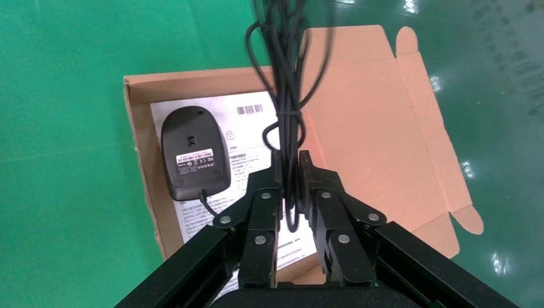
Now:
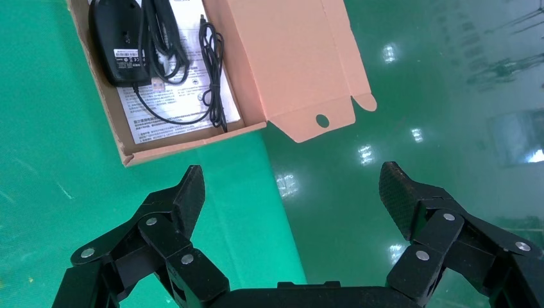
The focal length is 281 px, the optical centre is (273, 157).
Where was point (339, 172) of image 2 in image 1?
hidden
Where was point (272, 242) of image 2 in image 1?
out of view
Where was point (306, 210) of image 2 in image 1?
out of view
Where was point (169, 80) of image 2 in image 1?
hidden
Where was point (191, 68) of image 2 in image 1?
hidden
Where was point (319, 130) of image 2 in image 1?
hidden
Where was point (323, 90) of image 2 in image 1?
[418, 213]
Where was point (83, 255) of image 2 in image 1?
on the gripper
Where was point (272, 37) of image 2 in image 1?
[359, 155]
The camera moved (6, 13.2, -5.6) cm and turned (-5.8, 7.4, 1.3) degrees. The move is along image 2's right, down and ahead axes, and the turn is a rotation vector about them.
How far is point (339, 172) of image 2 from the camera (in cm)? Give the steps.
In image 1: hidden, so can't triangulate
Depth: about 53.5 cm
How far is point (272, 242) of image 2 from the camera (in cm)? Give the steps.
In image 1: out of view, so can't triangulate
Depth: about 42.0 cm
